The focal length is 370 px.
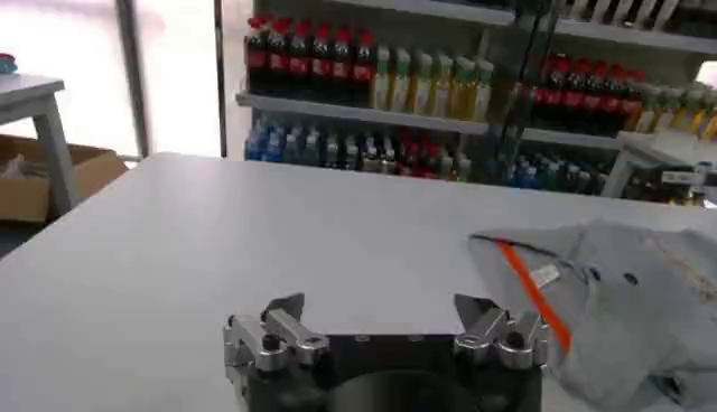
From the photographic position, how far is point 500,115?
1.26 m

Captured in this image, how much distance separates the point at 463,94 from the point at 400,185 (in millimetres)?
888

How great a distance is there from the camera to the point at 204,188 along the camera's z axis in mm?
477

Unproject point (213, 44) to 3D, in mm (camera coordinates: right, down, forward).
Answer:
(-717, -817, 1802)

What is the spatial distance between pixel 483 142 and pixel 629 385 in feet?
3.96

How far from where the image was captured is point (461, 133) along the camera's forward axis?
63.52 inches

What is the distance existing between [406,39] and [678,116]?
1.07 metres

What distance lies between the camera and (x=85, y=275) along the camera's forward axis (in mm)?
309

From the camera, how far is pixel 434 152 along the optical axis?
4.551ft

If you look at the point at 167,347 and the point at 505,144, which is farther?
the point at 505,144

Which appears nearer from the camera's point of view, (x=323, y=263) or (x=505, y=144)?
(x=323, y=263)

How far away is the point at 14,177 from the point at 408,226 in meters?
1.92

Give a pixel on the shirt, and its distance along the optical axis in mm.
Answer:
(616, 302), 329 mm

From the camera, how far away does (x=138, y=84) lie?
1.85 m

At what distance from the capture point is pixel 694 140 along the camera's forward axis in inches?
42.67

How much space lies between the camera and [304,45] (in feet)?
4.01

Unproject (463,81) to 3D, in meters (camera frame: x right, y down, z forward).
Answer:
(0.364, -0.455, 1.294)

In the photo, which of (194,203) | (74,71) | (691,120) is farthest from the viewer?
(74,71)
